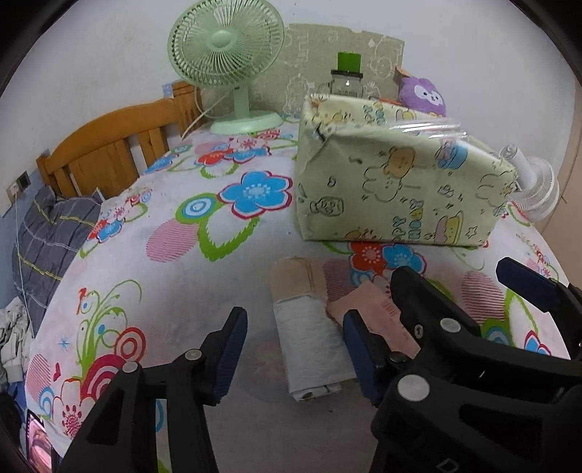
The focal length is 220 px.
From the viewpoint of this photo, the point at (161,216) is 21.1 cm away.
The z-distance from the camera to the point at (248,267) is 16.5 cm.
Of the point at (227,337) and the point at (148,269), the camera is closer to the point at (227,337).
